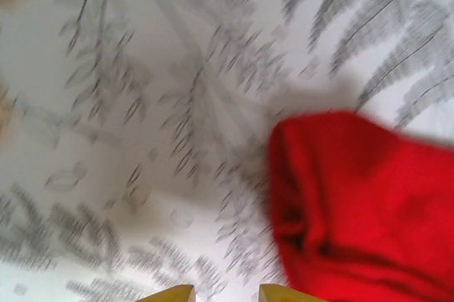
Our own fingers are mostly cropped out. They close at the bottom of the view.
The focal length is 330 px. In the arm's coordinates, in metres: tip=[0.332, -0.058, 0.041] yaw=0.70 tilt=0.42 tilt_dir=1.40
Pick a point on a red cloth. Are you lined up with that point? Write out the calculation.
Red cloth: at (380, 211)
Going straight down, the gripper lands at: (202, 260)
Offset right in the picture ≈ 0.069 m
Offset up in the picture ≈ 0.014 m
Picture right, in the arm's axes = (cos(yaw), sin(yaw)) = (cos(0.70), sin(0.70)) = (0.765, 0.644)
Picture up, in the arm's axes = (-sin(yaw), cos(yaw)) = (-0.644, 0.765)
Move = offset right * picture right + offset up * picture up = 0.069 * (0.765, 0.644) + 0.014 * (-0.644, 0.765) = (0.044, 0.055) m
New position = tip + move = (0.332, -0.058) + (0.044, 0.055) = (0.376, -0.003) m
Length of the move = sqrt(0.044^2 + 0.055^2) = 0.070 m
Lined up (within 0.02 m)? 0.070 >= 0.02, so no
